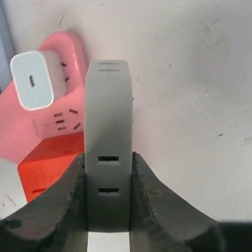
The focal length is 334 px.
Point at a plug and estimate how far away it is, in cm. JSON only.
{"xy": [108, 124], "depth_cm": 11.3}
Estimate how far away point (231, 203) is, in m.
0.292
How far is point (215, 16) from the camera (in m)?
0.254
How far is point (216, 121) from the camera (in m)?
0.276
